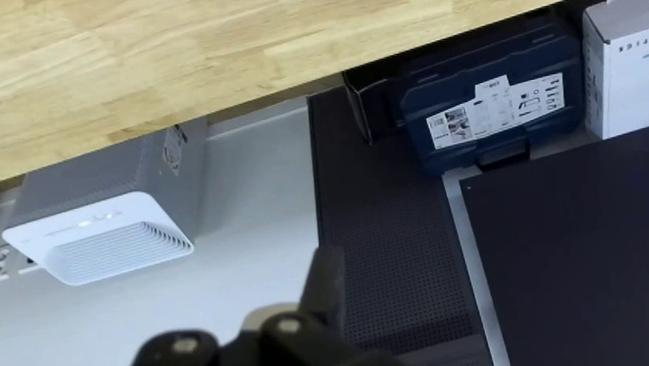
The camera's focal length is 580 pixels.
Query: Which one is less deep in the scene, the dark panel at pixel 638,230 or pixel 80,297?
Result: dark panel at pixel 638,230
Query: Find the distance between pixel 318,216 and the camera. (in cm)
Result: 143.4
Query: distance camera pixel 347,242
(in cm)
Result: 135.1
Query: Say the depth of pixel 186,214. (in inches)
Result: 56.8
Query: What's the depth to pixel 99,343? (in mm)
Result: 1440
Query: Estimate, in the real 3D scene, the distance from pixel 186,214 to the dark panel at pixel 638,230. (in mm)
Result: 1000
